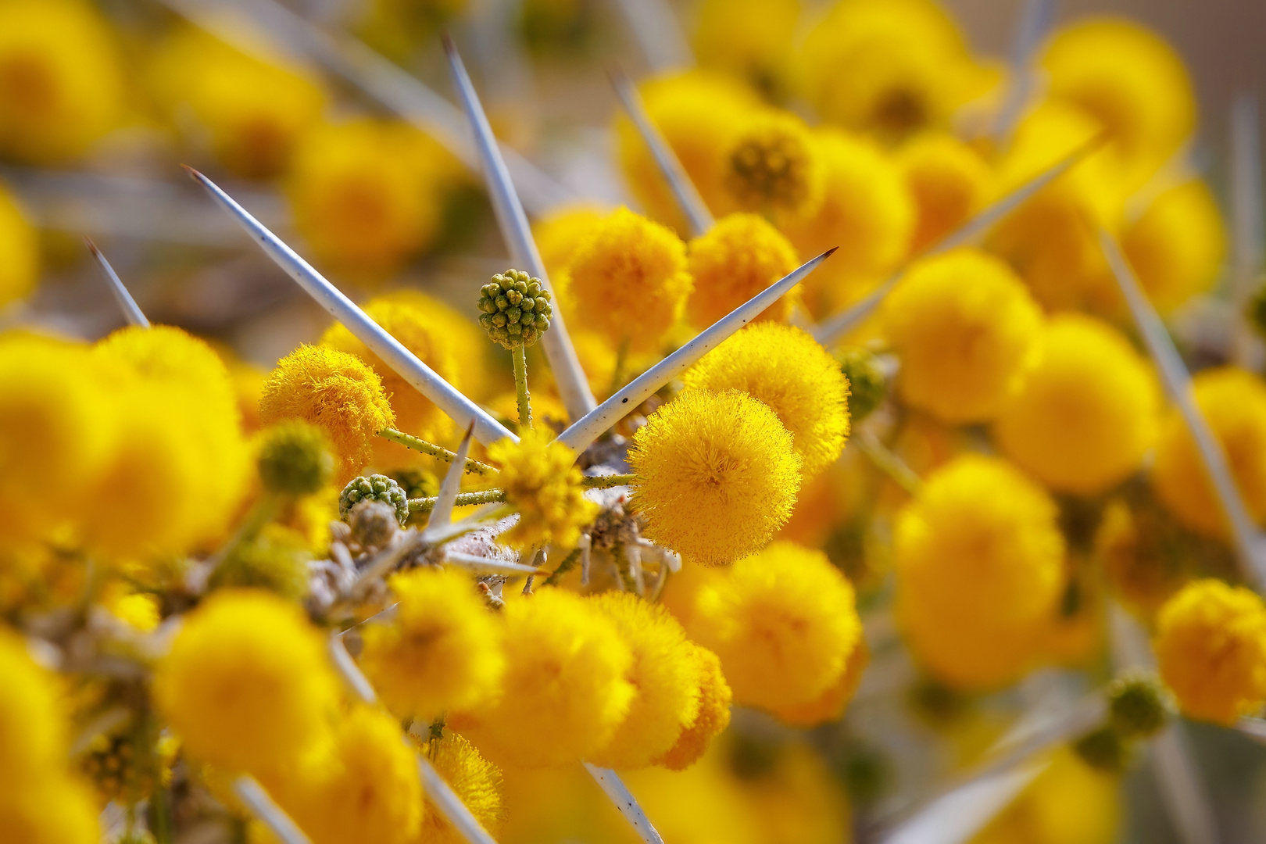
| camera range to the cluster of green buds at (514, 309) | 8.3 centimeters. |
| distance camera to the acacia flower ball at (976, 571) | 10.2 centimeters. |
| depth to the spot at pixel (1017, 352) | 10.0 centimeters. |
| depth to the spot at pixel (434, 672) | 7.0 centimeters. |
| line length the cluster of green buds at (514, 309) to the acacia flower ball at (976, 571) | 4.1 centimeters. |
